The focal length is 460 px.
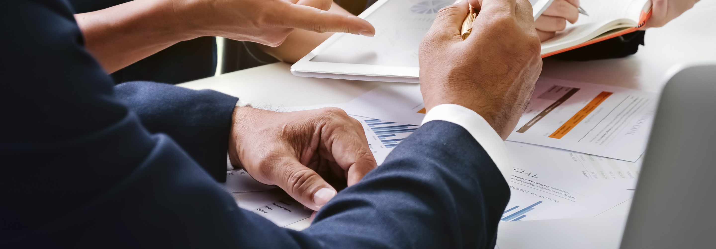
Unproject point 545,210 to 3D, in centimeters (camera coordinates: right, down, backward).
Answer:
(20, 9, -50)

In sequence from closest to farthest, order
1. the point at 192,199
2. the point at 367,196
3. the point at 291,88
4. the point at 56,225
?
1. the point at 56,225
2. the point at 192,199
3. the point at 367,196
4. the point at 291,88

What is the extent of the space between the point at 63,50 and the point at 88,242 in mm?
87

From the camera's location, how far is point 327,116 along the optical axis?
573 mm

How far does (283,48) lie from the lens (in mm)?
1012

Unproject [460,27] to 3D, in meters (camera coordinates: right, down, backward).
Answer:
(0.12, -0.12, -0.56)

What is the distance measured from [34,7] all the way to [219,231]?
0.45 ft

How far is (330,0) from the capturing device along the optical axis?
31.7 inches

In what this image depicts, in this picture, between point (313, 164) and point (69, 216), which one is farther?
point (313, 164)

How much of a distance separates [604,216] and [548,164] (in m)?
0.12

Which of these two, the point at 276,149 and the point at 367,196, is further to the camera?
the point at 276,149

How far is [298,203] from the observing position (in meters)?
0.54

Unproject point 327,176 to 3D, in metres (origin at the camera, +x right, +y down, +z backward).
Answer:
(-0.04, 0.06, -0.57)

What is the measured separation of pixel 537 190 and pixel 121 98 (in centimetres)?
55

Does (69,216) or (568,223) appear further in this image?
(568,223)

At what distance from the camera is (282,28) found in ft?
2.32

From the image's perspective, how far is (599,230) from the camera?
0.47 m

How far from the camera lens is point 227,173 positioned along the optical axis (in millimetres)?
616

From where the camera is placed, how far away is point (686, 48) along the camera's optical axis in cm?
99

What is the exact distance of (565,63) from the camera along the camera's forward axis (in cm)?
97

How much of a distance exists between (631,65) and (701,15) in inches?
16.8

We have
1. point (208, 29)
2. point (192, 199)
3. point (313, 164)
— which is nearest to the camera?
point (192, 199)

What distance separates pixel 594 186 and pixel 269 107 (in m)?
0.49
